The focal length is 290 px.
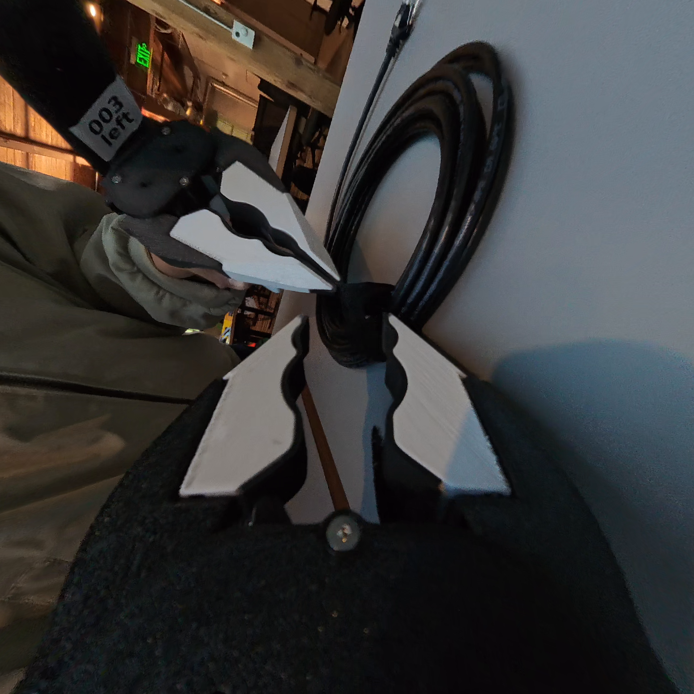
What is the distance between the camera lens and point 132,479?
0.064 m

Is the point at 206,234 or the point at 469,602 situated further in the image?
the point at 206,234

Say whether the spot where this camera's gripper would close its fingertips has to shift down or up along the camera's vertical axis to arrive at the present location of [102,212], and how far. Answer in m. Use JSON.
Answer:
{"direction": "up", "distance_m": 0.149}

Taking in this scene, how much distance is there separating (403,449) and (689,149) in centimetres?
10.5

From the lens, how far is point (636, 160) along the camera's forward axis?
3.32 inches

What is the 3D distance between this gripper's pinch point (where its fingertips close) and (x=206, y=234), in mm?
94

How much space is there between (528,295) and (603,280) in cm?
2.3

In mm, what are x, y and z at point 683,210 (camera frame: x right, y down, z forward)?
(84, -34, 73)

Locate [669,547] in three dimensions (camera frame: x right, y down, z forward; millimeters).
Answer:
(71, 44, 64)

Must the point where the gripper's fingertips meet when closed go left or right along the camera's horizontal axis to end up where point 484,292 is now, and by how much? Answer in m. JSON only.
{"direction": "right", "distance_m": 0.060}

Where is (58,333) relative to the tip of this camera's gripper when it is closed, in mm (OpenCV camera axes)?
(-270, 3, 121)

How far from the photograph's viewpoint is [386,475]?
7.9 centimetres

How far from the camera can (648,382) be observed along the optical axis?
7.3 cm

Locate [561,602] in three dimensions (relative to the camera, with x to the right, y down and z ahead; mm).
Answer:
(32, 38, 43)

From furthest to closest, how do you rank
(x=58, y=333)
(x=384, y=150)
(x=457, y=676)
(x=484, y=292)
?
(x=58, y=333), (x=384, y=150), (x=484, y=292), (x=457, y=676)

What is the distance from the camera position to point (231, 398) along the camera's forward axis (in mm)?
86

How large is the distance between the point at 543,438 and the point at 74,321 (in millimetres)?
385

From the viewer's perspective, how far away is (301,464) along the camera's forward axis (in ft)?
0.247

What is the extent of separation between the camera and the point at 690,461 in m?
0.064

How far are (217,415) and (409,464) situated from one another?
0.172 ft

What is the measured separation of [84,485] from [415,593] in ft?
1.083

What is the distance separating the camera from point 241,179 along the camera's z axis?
6.81 inches

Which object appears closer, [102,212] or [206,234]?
[206,234]

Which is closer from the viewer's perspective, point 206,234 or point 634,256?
point 634,256

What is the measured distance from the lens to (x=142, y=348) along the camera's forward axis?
12.88 inches

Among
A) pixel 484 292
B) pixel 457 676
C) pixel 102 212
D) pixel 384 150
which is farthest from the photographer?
pixel 102 212

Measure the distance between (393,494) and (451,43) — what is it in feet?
0.922
